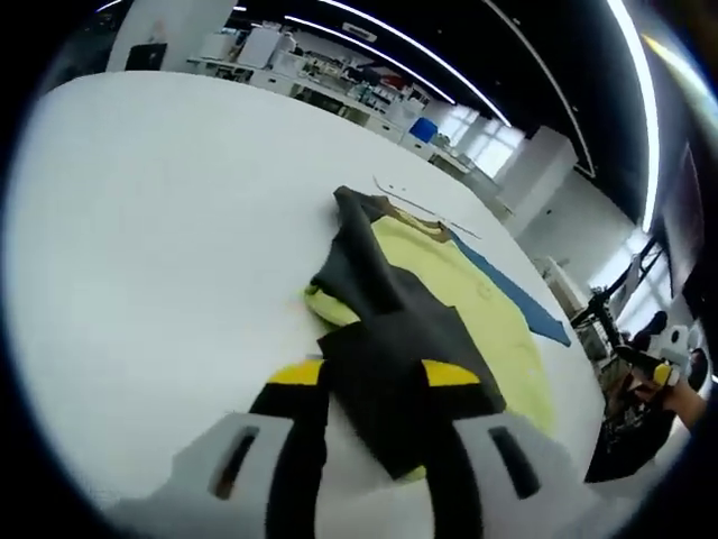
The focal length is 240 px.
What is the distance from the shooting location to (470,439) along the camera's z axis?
0.177ft

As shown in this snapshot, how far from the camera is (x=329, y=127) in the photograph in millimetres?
577

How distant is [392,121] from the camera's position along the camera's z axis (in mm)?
2157

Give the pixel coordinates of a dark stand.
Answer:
(596, 303)

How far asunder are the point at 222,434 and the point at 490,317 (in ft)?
0.976

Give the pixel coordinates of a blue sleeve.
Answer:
(518, 300)

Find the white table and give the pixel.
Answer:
(147, 224)

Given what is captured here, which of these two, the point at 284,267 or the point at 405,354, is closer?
the point at 405,354

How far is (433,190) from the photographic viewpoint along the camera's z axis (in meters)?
0.610

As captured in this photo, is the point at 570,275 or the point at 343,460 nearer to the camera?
the point at 343,460

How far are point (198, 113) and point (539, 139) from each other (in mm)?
5247

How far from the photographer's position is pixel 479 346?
0.215 metres

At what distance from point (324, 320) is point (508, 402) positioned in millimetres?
189

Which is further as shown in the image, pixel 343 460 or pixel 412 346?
pixel 412 346

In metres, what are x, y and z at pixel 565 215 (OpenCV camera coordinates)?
(4.248, -1.036, 3.731)

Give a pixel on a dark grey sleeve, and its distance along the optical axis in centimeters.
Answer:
[394,349], 13.0 centimeters

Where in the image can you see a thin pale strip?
(438, 217)

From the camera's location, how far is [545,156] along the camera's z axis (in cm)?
319.4

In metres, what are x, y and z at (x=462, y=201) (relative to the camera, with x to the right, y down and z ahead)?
(0.316, -0.208, 0.741)

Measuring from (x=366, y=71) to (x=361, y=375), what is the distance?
6.427 meters

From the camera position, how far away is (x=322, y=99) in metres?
2.598

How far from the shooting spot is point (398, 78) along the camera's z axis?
5.280m
